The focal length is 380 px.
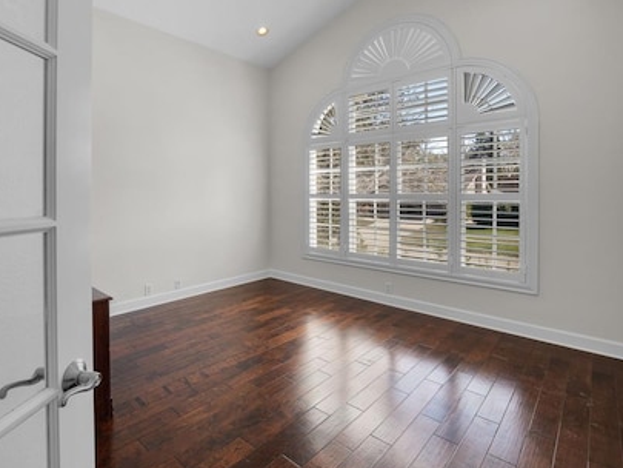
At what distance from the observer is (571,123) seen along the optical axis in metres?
3.26

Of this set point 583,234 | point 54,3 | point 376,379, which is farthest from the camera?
point 583,234

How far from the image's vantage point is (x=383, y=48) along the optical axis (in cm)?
409

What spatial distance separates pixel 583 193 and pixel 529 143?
1.83 feet

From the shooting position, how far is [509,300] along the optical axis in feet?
12.0

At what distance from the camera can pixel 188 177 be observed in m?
4.32

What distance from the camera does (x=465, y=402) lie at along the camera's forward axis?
2517 mm

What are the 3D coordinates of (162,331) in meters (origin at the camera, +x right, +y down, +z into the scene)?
(-1.36, 0.86, 3.34)

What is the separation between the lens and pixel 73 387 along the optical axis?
0.81m

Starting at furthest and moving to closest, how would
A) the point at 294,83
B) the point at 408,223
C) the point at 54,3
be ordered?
the point at 294,83
the point at 408,223
the point at 54,3

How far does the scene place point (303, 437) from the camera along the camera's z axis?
2080mm

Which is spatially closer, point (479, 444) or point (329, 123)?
point (479, 444)

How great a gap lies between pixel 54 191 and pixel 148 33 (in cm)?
377

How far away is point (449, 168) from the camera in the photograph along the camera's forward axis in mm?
3806

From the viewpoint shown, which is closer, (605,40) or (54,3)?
(54,3)

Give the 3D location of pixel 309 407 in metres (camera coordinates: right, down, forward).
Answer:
(-0.03, 1.01, 2.36)

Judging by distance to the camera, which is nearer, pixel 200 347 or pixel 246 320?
pixel 200 347

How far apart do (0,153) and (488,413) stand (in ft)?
8.72

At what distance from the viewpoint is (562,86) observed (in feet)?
10.7

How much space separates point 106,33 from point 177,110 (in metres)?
1.03

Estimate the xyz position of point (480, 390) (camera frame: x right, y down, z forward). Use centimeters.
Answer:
(106, 98, 267)

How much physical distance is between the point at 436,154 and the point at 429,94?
2.03 feet

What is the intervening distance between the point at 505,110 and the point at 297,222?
8.80 feet
